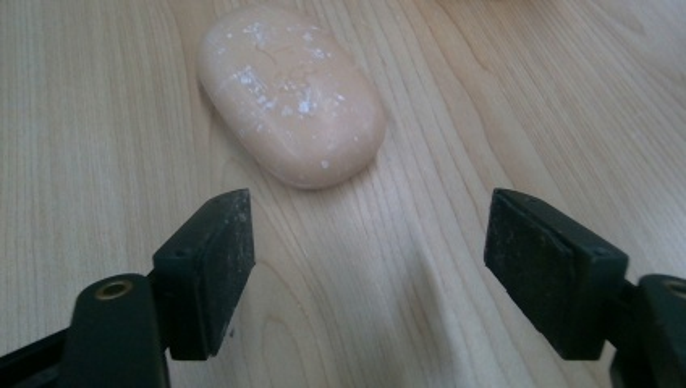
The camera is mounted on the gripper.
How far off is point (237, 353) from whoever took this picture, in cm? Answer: Roughly 12.1 cm.
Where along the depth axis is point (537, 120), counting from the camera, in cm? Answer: Roughly 16.1 cm.
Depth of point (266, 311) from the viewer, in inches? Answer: Roughly 5.0 in.
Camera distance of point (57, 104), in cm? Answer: Roughly 15.4 cm.
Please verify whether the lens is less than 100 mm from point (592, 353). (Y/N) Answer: Y.
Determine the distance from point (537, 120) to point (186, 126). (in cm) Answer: Roughly 15.8 cm.
